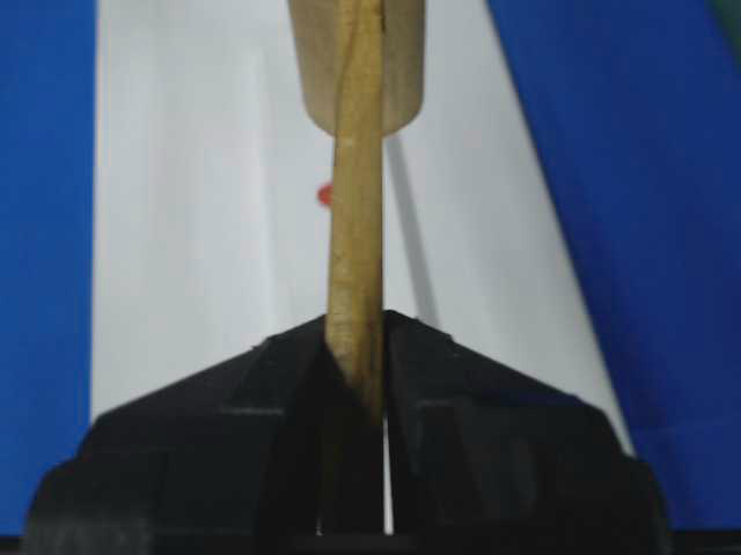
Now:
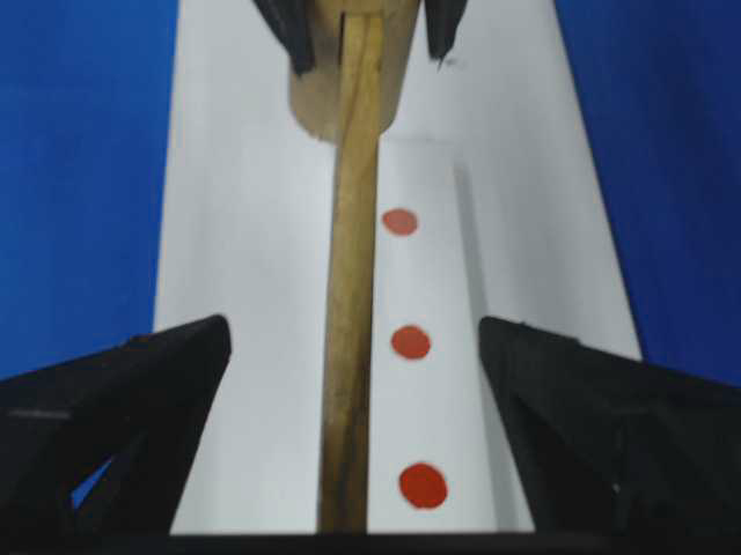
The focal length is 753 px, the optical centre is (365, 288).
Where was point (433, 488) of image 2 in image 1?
hidden
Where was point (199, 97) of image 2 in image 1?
[126, 24]
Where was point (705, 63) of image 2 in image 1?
out of view
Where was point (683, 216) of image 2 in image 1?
[580, 91]
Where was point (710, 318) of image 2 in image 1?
[610, 174]
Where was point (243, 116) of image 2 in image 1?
[169, 37]
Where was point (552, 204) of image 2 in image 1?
[462, 94]
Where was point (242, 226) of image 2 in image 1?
[174, 128]
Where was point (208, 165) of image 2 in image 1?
[139, 80]
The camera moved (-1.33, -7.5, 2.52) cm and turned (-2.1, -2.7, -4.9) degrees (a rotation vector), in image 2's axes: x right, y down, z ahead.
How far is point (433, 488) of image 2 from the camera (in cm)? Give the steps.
Match in image 1: hidden, so can't triangulate
Depth ≈ 29.8 cm
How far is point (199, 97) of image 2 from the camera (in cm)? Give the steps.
Match in image 1: (126, 24)
Lens distortion: small
Without the rotation = (126, 24) rotated by (2.1, 2.7, 4.9) degrees = (186, -22)
Disparity in y = -22 − 97 = -119 px
Pixels from centre = -22 − 288 = -310 px
Depth = (focal length × move down − pixels from centre × move ahead) ÷ disparity = (753 × (-7.5) − (-310) × 2.52) ÷ (-119) = (-5647.5 − (-781.2)) ÷ (-119) = -4866.3 ÷ (-119) = 40.9 cm
